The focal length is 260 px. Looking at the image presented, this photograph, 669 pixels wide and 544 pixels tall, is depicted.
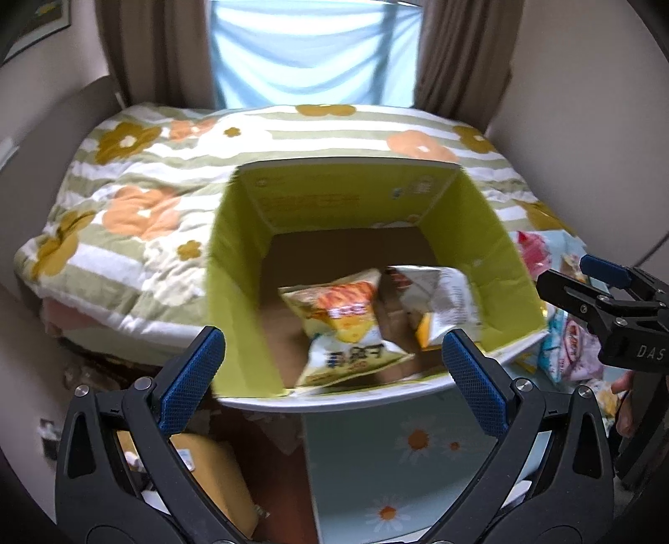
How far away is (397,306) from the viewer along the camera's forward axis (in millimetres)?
360

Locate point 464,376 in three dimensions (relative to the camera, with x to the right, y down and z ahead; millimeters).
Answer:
(51, 47, 84)

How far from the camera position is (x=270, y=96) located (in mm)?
1302

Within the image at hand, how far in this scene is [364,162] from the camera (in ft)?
1.08

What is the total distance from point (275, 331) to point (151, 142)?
1.09 meters

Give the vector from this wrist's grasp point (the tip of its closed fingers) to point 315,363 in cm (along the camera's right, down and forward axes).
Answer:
(-2.0, 7.5, 12.1)

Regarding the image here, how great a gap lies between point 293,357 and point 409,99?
1.60 meters

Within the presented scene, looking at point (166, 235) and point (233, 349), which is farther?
point (166, 235)

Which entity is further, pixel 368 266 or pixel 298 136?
pixel 298 136

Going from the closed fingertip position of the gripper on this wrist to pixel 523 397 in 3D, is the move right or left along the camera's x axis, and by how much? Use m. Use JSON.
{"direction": "right", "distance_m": 0.059}

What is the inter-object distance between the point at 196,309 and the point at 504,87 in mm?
1902

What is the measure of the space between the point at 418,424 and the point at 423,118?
1416 millimetres

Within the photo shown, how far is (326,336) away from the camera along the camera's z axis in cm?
26.9

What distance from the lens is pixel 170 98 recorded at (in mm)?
1109

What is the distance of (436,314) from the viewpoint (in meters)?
0.28

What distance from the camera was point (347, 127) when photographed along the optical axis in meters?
1.06

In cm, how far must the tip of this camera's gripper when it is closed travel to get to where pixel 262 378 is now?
15.6

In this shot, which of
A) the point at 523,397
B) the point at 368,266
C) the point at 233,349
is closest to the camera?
the point at 523,397

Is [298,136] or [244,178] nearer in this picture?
[244,178]

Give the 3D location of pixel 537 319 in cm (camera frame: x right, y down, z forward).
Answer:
(24.0, 7.3, 22.7)

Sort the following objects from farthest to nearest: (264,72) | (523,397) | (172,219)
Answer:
(264,72), (172,219), (523,397)

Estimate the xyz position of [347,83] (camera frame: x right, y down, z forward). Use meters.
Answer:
(0.081, -1.055, 1.301)

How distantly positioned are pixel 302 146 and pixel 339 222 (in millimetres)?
677

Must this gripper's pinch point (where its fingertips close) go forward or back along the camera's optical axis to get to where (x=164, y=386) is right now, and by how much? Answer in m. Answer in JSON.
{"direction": "back", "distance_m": 0.067}

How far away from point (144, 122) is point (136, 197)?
1.957ft

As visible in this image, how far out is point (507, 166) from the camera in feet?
3.41

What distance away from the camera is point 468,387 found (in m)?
0.08
